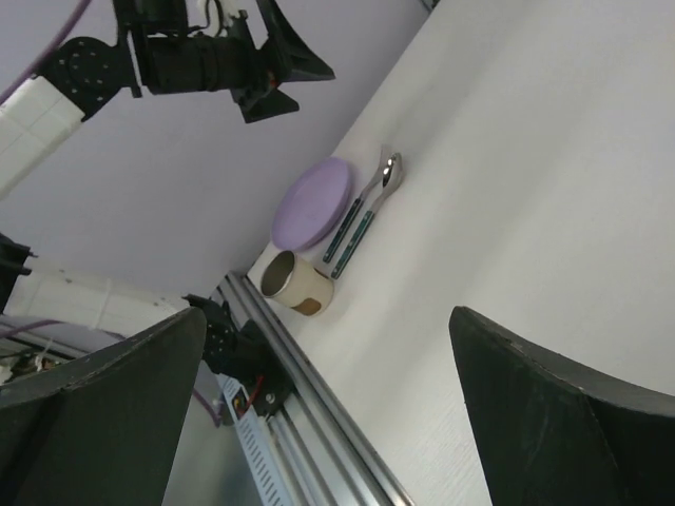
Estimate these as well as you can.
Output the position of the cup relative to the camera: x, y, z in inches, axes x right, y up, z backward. -2.2, -1.5, -22.1
